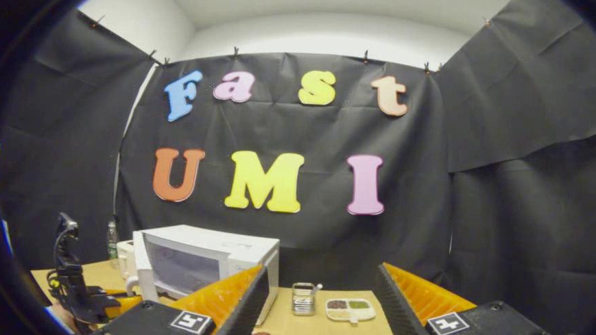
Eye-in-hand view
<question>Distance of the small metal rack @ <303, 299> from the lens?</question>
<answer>63.3 cm</answer>
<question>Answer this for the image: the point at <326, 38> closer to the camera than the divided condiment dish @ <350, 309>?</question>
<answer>no</answer>
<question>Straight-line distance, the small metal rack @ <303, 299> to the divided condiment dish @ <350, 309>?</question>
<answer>17.0 cm</answer>
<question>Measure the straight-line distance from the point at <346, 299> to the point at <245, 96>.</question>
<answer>115.2 cm</answer>
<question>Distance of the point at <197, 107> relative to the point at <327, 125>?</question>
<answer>72.2 cm</answer>
